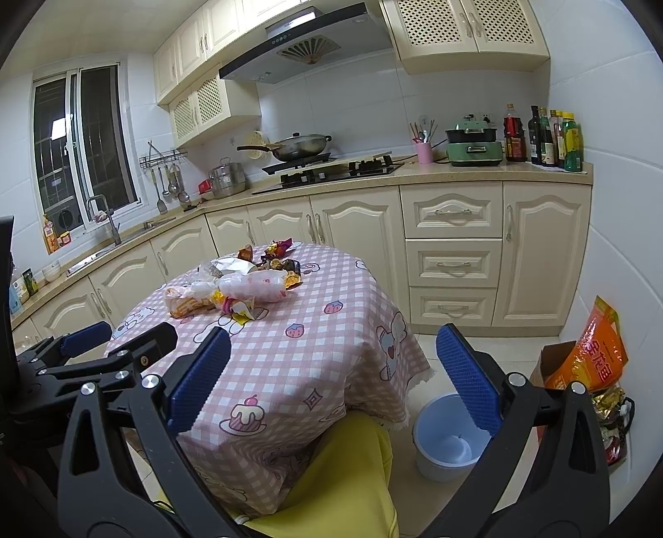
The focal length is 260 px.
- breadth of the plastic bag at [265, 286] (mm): 41
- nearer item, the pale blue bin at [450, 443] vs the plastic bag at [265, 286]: plastic bag
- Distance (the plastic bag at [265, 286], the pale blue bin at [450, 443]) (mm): 802
